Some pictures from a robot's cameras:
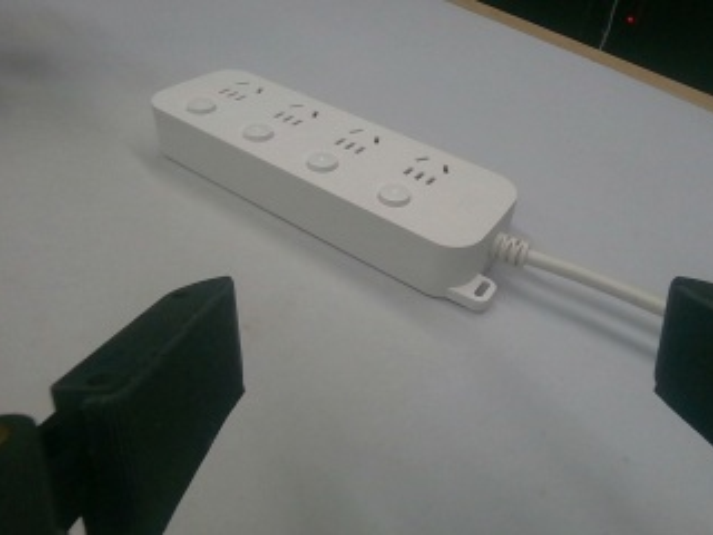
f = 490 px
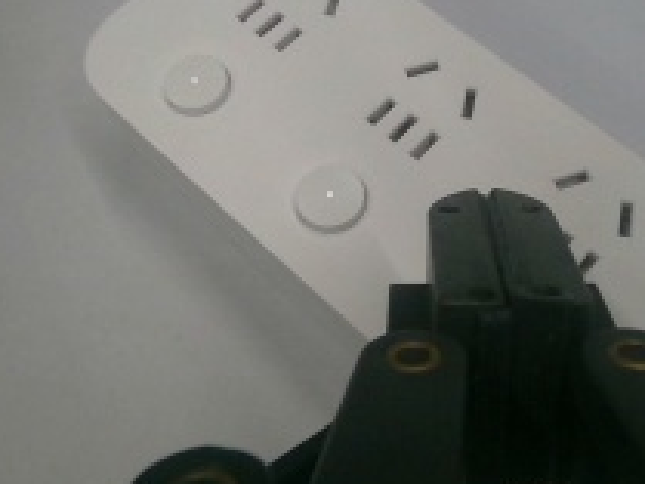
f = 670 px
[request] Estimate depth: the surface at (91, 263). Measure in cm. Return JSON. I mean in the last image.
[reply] {"estimate_cm": 17.9}
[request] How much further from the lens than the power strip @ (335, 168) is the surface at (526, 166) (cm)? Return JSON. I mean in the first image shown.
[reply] {"estimate_cm": 7.5}
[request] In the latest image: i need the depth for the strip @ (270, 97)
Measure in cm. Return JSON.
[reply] {"estimate_cm": 15.3}
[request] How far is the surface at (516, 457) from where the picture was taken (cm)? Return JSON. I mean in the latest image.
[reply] {"estimate_cm": 7.5}
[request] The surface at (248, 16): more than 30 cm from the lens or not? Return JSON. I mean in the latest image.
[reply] {"estimate": false}
